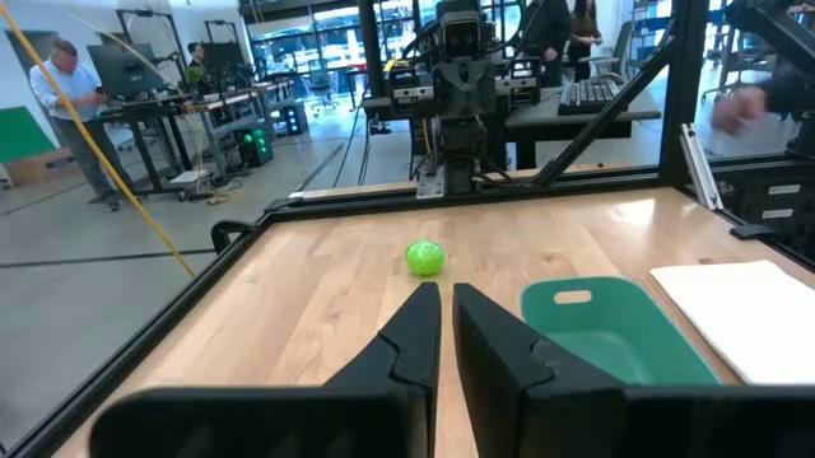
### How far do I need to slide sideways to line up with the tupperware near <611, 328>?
I'd say 17.4 cm to the right.

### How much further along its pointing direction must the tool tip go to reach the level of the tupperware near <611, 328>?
Still 22.9 cm.

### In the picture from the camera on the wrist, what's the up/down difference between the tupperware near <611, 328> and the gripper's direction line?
I'd say 15.6 cm down.

